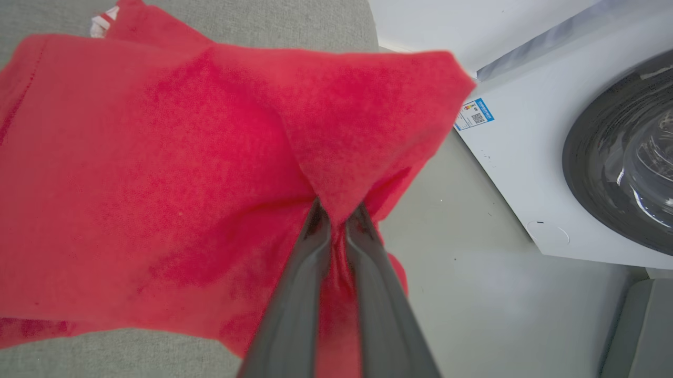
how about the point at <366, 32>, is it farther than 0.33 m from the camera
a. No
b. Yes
a
